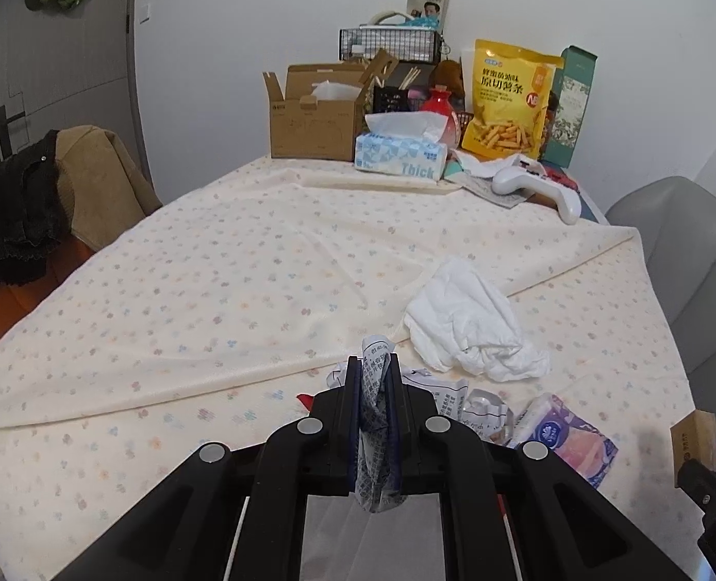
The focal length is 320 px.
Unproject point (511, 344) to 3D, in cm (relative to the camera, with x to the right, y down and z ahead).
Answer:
(9.5, 3.4, 18.0)

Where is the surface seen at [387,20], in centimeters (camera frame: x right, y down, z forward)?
(7.3, -74.1, 63.2)

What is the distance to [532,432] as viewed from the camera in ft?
0.498

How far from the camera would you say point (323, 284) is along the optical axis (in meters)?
0.274

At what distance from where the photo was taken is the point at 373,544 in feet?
0.405

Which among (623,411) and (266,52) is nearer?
(623,411)

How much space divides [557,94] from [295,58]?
2.644 ft

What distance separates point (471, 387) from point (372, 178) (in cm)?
32.7

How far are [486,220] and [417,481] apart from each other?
37.9 cm

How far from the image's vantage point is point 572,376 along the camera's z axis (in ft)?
0.661

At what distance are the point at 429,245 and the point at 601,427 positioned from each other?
235mm

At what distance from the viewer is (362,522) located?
0.437 ft

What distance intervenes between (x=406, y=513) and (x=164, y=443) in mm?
150

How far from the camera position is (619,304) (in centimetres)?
26.7

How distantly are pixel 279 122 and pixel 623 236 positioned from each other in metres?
0.614

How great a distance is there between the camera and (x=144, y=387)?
16.9 centimetres

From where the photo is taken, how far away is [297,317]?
242mm

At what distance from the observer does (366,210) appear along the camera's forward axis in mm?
383

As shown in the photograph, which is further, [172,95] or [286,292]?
[172,95]

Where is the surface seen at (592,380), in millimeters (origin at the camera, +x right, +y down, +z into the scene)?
(188, 74, 197)

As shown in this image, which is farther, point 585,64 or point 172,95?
point 172,95

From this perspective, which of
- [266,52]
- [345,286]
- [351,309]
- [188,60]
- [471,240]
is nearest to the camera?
[351,309]

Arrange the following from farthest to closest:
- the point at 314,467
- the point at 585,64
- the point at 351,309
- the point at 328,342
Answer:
the point at 585,64, the point at 351,309, the point at 328,342, the point at 314,467
